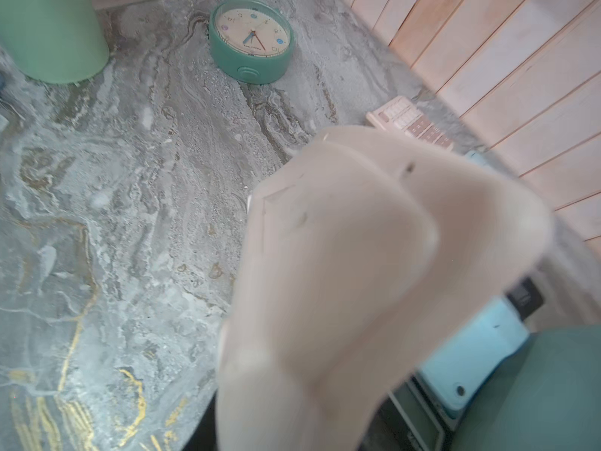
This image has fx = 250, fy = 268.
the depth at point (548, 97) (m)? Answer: approximately 0.441 m
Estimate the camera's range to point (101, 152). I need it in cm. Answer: approximately 26.4 cm
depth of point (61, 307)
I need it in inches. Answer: approximately 8.0 in
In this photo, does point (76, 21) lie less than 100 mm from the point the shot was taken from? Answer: no
